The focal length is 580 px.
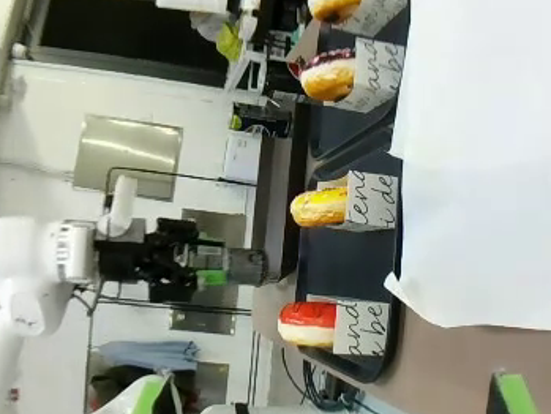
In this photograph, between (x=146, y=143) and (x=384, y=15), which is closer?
(x=384, y=15)

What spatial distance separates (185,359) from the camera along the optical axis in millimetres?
2492

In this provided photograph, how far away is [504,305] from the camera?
31.7 cm

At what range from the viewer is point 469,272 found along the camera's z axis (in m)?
0.360

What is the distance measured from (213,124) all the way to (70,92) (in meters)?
0.754

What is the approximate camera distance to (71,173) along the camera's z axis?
273.2cm

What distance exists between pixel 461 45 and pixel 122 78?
101.16 inches

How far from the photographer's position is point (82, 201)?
271.2cm

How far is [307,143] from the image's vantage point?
0.761 meters

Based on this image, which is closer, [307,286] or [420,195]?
[420,195]

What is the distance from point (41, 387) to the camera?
2550 mm

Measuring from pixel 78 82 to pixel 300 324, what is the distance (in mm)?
2502

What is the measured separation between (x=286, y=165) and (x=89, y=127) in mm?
2205

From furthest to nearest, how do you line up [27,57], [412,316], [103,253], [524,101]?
[27,57] → [103,253] → [412,316] → [524,101]

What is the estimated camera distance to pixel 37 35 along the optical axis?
2767mm

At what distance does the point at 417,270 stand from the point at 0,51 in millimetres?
2837

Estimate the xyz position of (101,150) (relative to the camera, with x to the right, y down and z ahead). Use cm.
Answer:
(-85.9, -28.0, 275.7)

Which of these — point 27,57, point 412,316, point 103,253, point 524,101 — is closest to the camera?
point 524,101

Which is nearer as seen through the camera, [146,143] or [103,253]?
[103,253]

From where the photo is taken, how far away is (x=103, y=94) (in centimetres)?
274.0

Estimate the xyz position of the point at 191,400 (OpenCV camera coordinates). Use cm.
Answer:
(-38.5, 87.0, 248.9)

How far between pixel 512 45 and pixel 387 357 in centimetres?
30.2

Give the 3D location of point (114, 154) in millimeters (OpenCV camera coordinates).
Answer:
(-793, -263, 2757)
